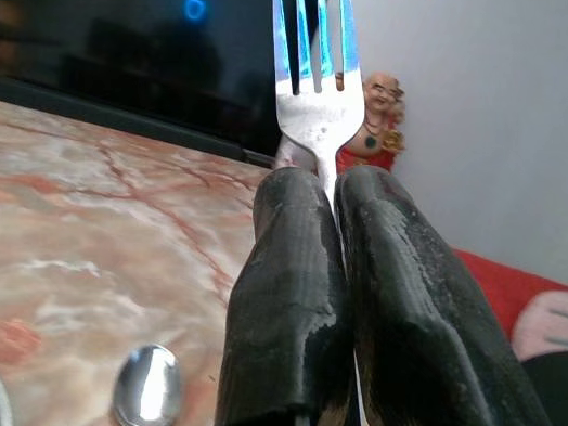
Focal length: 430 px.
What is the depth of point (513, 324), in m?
0.875
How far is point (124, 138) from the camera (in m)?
0.841
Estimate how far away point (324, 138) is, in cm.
11.4
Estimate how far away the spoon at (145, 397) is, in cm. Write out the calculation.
True size ≈ 4.1 cm
Edges: (114, 397), (182, 397)
Size in pixels = 182 - 114 = 68 px
Distance from the camera = focal length · true size / size in pixels = 430 · 4.1 / 68 = 25.9 cm
